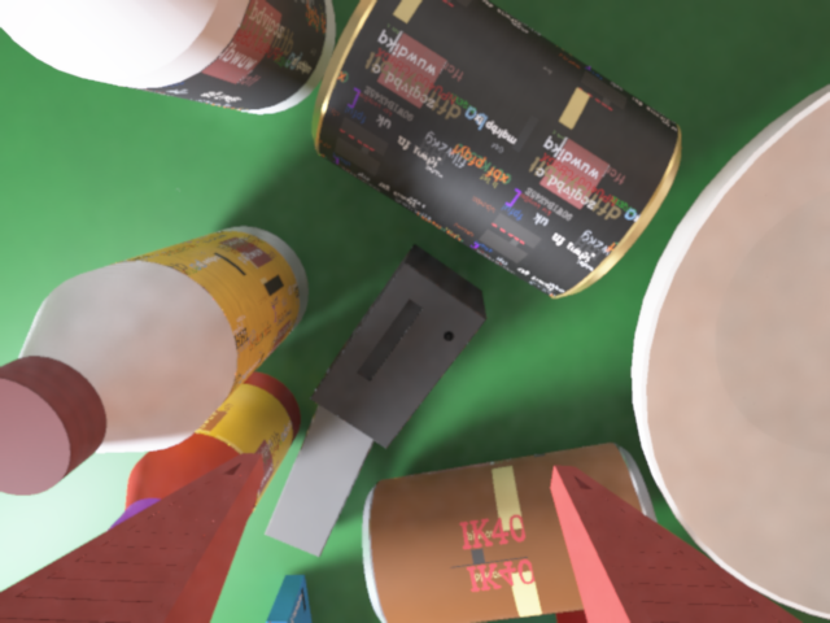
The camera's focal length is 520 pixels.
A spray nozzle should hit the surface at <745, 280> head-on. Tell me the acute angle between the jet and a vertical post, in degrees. 0°
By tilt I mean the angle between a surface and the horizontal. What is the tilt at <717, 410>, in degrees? 24°
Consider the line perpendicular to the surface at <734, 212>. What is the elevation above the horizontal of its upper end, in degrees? 59°
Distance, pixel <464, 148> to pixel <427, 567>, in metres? 0.17 meters
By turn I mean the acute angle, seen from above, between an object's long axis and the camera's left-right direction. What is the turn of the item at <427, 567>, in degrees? 13°
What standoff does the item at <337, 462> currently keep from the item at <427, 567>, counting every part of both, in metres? 0.01 meters
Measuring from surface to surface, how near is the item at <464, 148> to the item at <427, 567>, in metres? 0.08 meters
